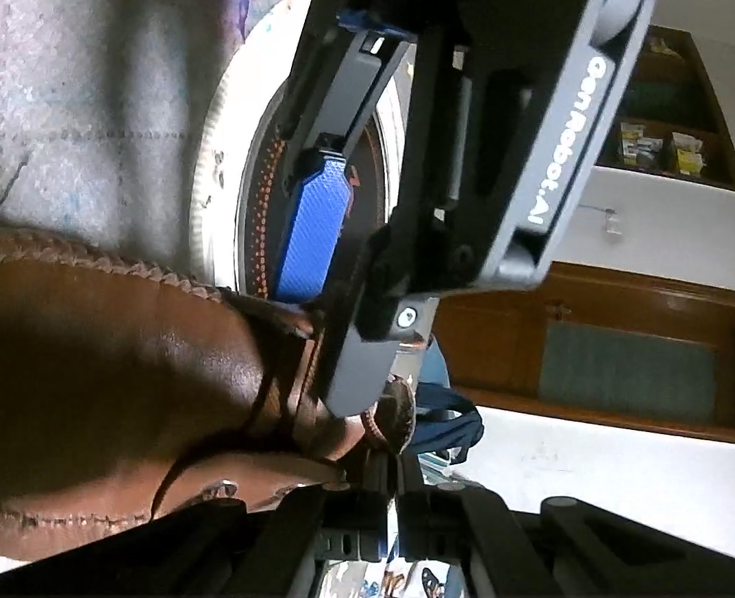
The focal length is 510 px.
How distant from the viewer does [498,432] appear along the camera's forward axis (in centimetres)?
208.0

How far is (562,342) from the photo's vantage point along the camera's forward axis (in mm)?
2510

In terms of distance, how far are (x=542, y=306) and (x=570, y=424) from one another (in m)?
0.79

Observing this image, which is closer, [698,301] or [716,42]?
[698,301]

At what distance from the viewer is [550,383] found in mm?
2379

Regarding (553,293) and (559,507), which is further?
(553,293)

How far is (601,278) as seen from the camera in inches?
94.82

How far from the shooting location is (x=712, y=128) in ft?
9.83

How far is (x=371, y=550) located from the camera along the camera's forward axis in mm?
92

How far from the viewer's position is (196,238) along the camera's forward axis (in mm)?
192

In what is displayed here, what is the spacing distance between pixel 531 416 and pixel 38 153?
7.208 feet

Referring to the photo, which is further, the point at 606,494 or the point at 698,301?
the point at 698,301

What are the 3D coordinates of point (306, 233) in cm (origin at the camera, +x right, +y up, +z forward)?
(-1.5, 1.7, 12.8)

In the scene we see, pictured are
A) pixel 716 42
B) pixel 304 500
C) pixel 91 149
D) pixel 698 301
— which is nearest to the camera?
pixel 304 500

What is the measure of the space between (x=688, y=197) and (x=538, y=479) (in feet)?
6.43

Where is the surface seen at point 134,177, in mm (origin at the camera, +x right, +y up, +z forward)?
(-79, 42, 157)

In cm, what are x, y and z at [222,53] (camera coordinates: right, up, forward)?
(-6.0, 10.2, 18.7)

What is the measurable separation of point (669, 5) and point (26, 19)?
5.03 metres

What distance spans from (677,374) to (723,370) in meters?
0.29

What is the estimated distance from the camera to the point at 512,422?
82.27 inches

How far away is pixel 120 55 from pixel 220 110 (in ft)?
0.17

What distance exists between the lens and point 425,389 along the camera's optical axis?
1.37 m

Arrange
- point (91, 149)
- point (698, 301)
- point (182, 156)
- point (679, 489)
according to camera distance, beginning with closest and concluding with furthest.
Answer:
point (91, 149) → point (182, 156) → point (679, 489) → point (698, 301)
